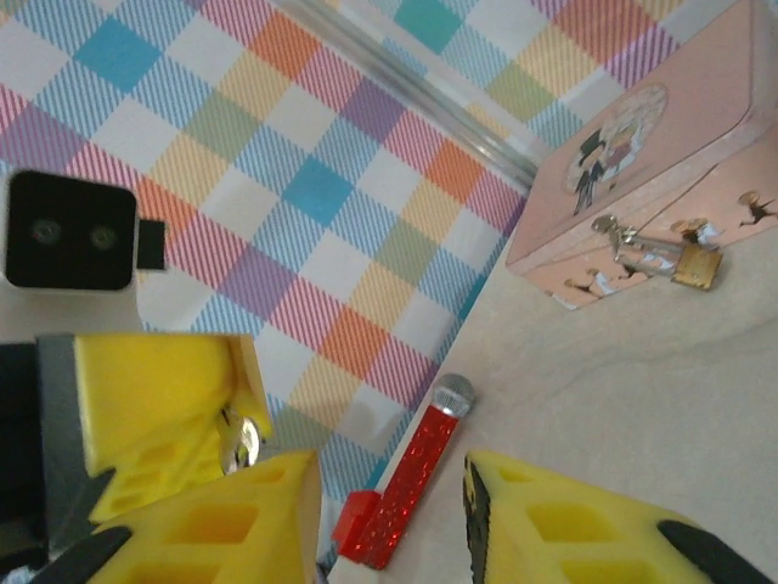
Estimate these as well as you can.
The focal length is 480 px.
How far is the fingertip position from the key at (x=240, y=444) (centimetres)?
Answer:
around 5.6 centimetres
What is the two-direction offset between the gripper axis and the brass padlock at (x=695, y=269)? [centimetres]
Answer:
right by 23.1 centimetres, down by 6.7 centimetres
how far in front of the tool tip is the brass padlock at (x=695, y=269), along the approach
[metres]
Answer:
around 0.259 metres
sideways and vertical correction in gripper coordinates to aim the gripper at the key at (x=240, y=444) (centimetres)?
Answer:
left by 4.1 centimetres, down by 2.3 centimetres
